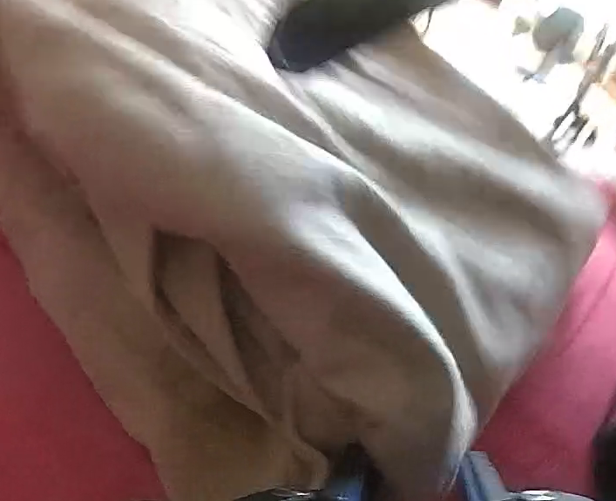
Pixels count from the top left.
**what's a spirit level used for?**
it's used to check whether a surface is perfectly horizontal or vertical.

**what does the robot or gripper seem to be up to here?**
it looks like it's handling a piece of cloth, maybe to fold it or straighten it out.

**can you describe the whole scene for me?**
a rumpled beige cloth, probably a garment, is spread over a red surface. a dark object pokes in at the top, and parts of the gripper show along the bottom edge. the top right corner is bright and blurry, with some hard-to-make-out things in the background.

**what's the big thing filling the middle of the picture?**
a crumpled beige piece of fabric

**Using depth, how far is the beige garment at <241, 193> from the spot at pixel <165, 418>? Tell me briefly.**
Close to 2.3 inches.

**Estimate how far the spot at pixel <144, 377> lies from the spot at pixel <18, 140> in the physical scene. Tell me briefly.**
About 3.3 inches, straight-line.

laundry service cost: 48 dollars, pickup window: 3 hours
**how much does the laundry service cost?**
the laundry service costs 48 dollars.

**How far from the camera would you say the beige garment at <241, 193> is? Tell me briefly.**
Close to 5.4 inches.

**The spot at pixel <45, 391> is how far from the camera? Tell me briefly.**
About 6.1 inches from the camera.

